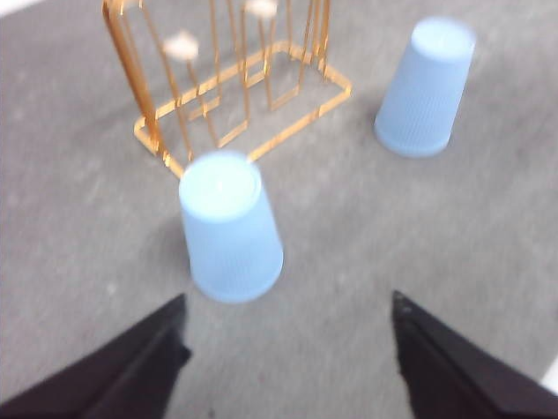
**Question:** Work out how far the spot at (259,82) is from the camera's viewpoint.
**Answer:** Approximately 50.3 cm

**Question:** Which is the far one, the spot at (208,224) or the spot at (25,296)?
**Answer:** The spot at (25,296)

**Question:** How far into the scene is the spot at (306,292), counting from the camera?
**Answer:** Approximately 34.9 cm

**Question:** Please estimate how far the spot at (259,82) lies from the spot at (259,355).
**Answer:** Approximately 33.0 cm

**Question:** Which is closer to the camera if you compare the spot at (469,131) and the spot at (259,355)?
**Answer:** The spot at (259,355)

**Question:** distance camera the spot at (330,341)
**Answer:** Approximately 32.5 cm

**Question:** What's the 3D distance the spot at (208,224) to the spot at (25,296)?
**Answer:** Approximately 20.4 cm

